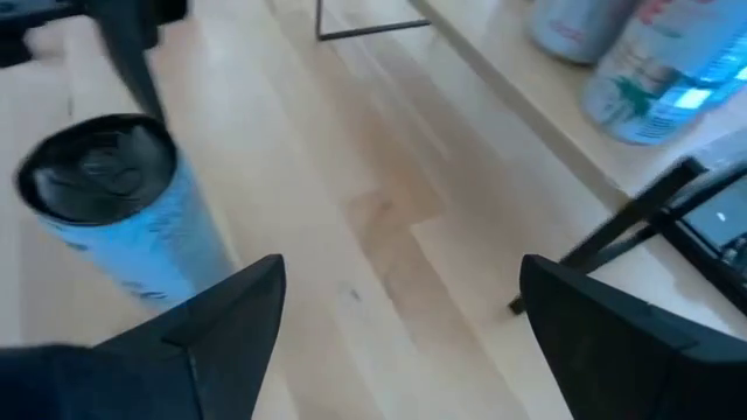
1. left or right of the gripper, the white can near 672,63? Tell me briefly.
Right, I think.
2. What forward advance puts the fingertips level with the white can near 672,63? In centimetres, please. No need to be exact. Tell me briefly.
The white can near 672,63: 10 cm.
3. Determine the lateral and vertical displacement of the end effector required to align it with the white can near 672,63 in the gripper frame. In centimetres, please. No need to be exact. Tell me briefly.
Shift 13 cm right and 6 cm up.
